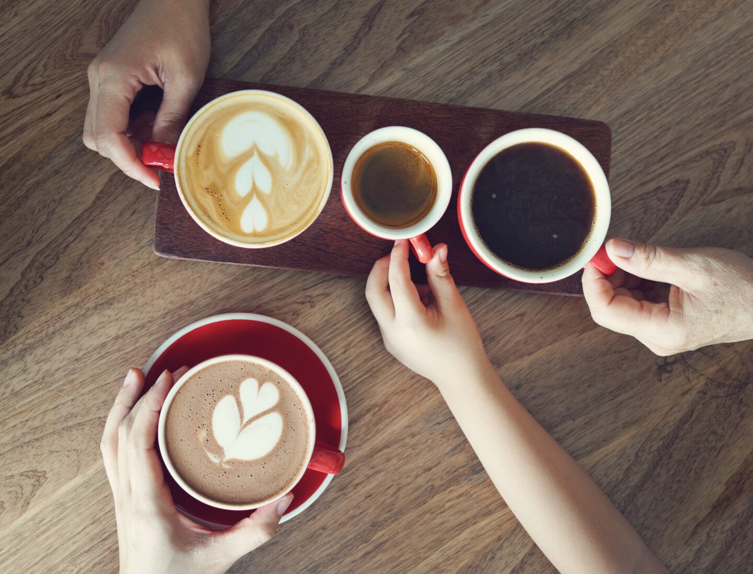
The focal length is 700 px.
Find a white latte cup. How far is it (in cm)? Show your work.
Location: (263, 139)
Edges: (143, 162), (331, 159)
Apparent span = sqrt((331 - 143)^2 + (162 - 159)^2) = 188 px
True span ≈ 12.3 cm
Distance from the camera = focal length * true span / apparent span = 700 * 12.3 / 188 = 45.8 cm
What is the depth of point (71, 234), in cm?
52.2
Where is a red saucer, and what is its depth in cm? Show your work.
Location: (272, 350)
Edges: (224, 315), (311, 502)
Apparent span = sqrt((311 - 224)^2 + (502 - 315)^2) = 206 px
True span ≈ 14.9 cm
Distance from the camera = focal length * true span / apparent span = 700 * 14.9 / 206 = 50.6 cm
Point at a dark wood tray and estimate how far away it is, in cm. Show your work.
Location: (334, 222)
Edges: (157, 218), (609, 150)
Apparent span = sqrt((609 - 157)^2 + (218 - 150)^2) = 457 px
True span ≈ 32.4 cm
Distance from the camera = focal length * true span / apparent span = 700 * 32.4 / 457 = 49.6 cm
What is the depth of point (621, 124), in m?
0.532
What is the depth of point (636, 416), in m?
0.537
